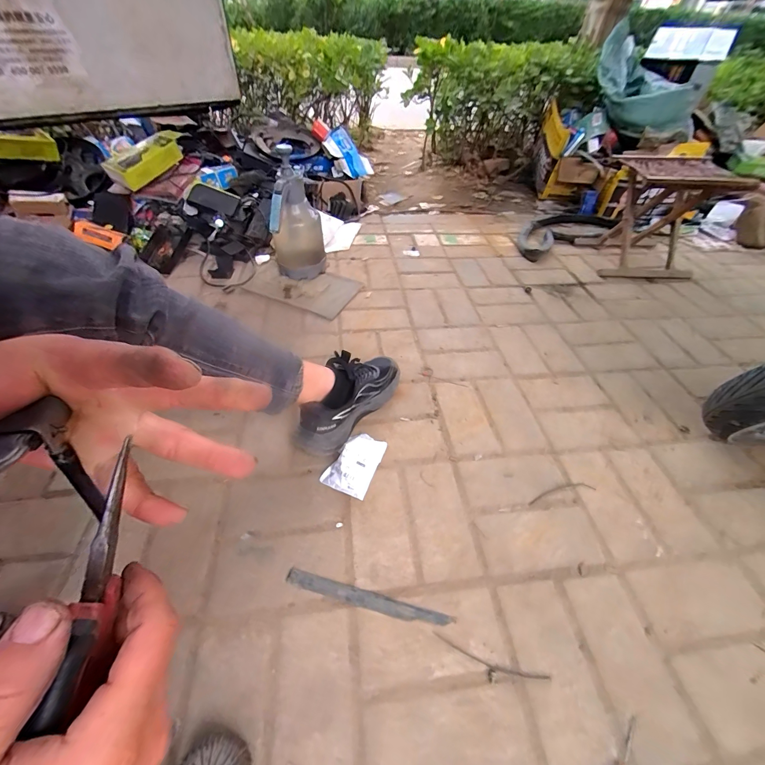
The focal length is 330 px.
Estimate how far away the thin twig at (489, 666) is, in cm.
41.5
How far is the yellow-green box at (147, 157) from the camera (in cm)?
115.8
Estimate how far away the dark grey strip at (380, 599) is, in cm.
45.6
